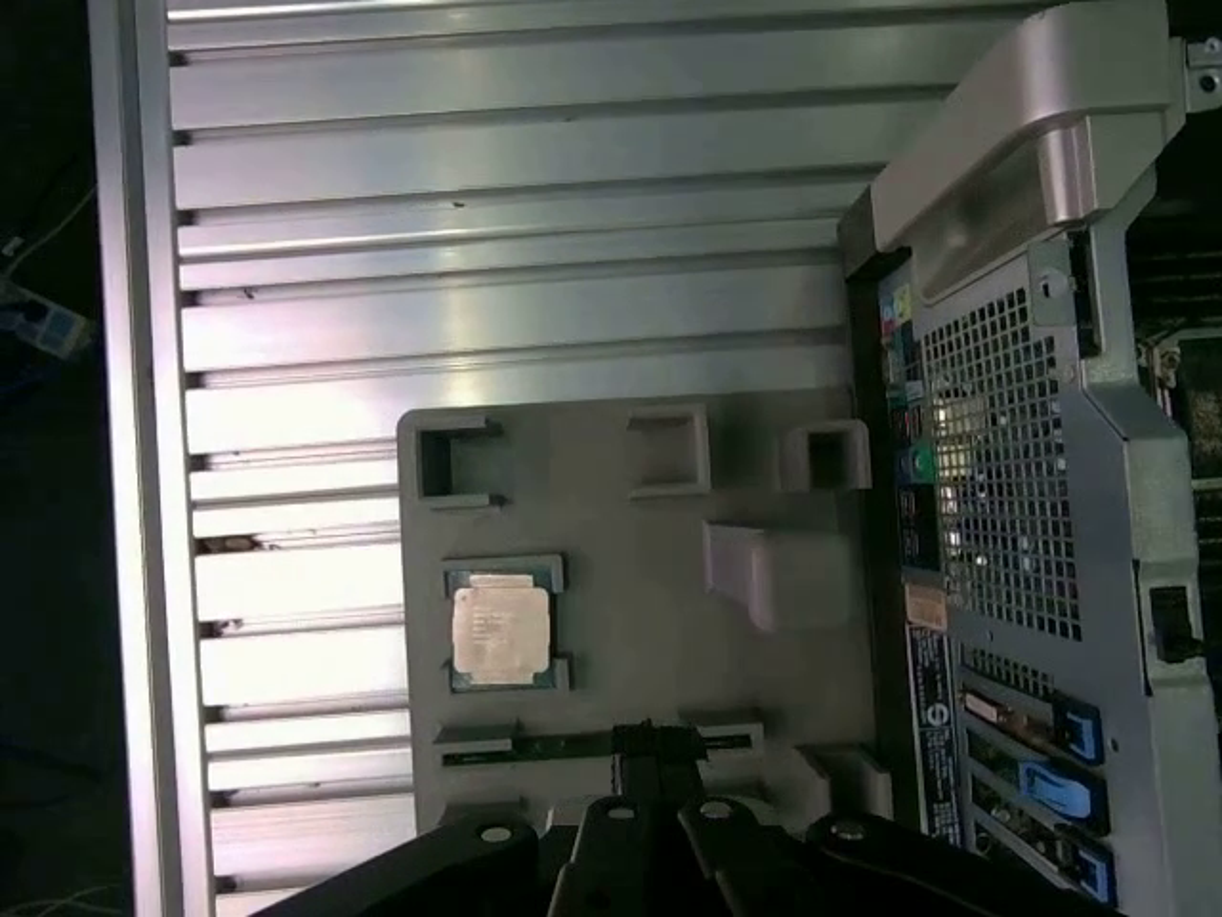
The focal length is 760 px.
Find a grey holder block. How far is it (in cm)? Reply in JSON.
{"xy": [825, 457], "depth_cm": 35.0}
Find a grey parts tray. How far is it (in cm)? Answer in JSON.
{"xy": [621, 562], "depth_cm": 35.4}
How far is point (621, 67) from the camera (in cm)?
37.0
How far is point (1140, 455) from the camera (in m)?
0.197
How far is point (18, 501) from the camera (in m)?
1.140
